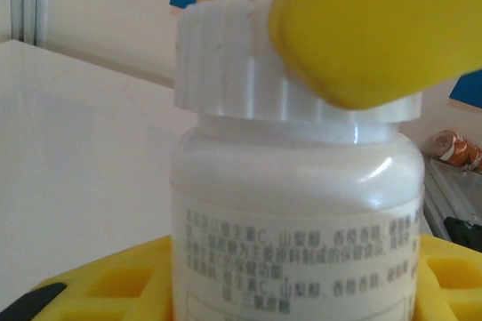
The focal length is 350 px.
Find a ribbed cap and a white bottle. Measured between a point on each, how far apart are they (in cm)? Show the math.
Ribbed cap: at (238, 60), depth ≈ 4.9 cm
White bottle: at (291, 202), depth ≈ 4.8 cm
Difference in the image plane ≈ 2.1 cm
Depth difference = 4.9 - 4.8 = 0.1 cm
Straight-line distance = sqrt(difference in the image plane^2 + depth difference^2) = sqrt(2.1^2 + 0.1^2) = 2.1 cm
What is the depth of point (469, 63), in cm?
4.0
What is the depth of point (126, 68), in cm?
65.4
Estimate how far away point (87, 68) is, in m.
0.57
